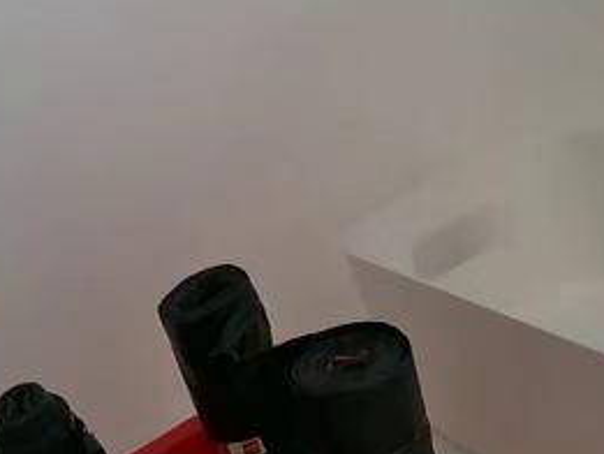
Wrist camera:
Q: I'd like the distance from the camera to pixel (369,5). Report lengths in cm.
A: Somewhere near 61.5 cm.
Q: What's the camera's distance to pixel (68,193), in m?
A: Pixel (68,193) sits about 0.517 m away.
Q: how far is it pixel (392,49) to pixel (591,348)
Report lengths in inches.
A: approx 12.1 in
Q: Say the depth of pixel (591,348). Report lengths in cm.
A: Roughly 38.3 cm from the viewpoint.
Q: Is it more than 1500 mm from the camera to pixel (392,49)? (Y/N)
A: N.
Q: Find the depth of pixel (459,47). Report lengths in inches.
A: That's 26.3 in.
